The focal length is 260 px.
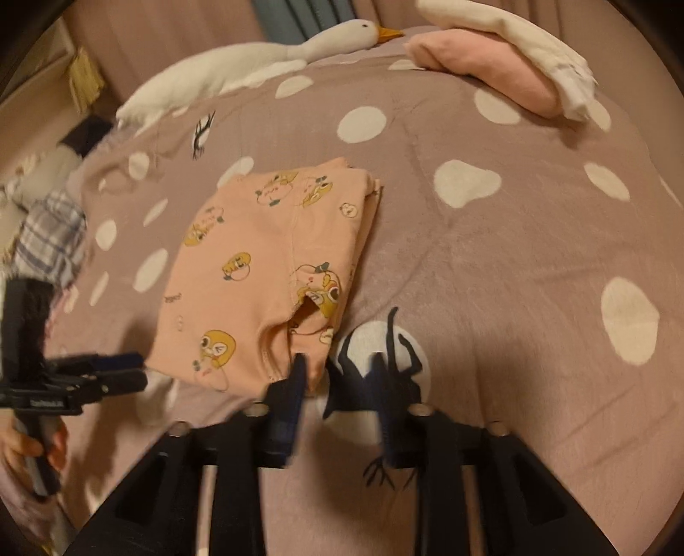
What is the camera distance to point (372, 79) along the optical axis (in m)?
0.30

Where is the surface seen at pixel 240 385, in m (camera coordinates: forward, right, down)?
(0.133, -0.056, 0.052)

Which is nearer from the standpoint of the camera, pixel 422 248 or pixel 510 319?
pixel 510 319

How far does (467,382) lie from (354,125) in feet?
1.08

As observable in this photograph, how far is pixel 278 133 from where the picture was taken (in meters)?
0.34

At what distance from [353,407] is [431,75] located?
1.356 feet

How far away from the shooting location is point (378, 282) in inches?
6.98

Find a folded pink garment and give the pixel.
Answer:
[483, 64]

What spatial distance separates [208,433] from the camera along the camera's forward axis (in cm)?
7.1

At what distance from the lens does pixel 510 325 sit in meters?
0.14

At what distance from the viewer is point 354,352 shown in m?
0.15

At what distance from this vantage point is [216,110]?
38.8 cm

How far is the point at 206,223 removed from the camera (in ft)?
0.76

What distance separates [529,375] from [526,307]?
4.4 centimetres

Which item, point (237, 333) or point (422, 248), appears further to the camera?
point (422, 248)

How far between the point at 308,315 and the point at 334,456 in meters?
0.08

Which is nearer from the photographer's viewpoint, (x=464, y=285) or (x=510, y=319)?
(x=510, y=319)

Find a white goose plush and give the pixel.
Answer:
(256, 59)

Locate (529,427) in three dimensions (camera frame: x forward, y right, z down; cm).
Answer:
(10.2, 10.2, 7.2)
